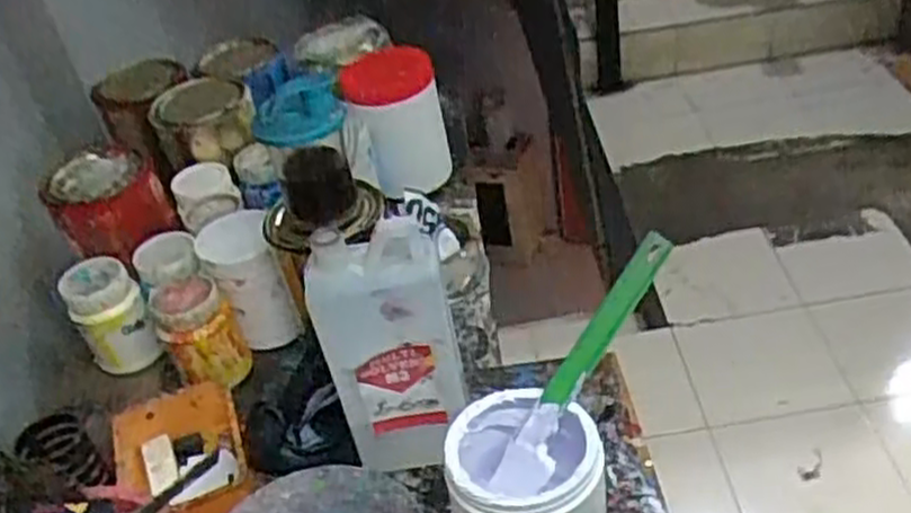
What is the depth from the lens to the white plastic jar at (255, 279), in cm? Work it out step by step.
Edges: (223, 216), (272, 350)
Real size across the line of sight ≈ 13.7 cm
Size in pixels = sqrt((272 - 223)^2 + (350 - 216)^2) = 143 px
Focal length ≈ 890 px
Depth = focal length * real size / size in pixels = 890 * 13.7 / 143 = 85.3 cm
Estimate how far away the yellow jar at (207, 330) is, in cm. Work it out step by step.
Edges: (178, 278), (230, 389)
Real size across the line of sight ≈ 11.4 cm
Size in pixels = sqrt((230 - 178)^2 + (389 - 278)^2) = 123 px
Depth = focal length * real size / size in pixels = 890 * 11.4 / 123 = 82.5 cm
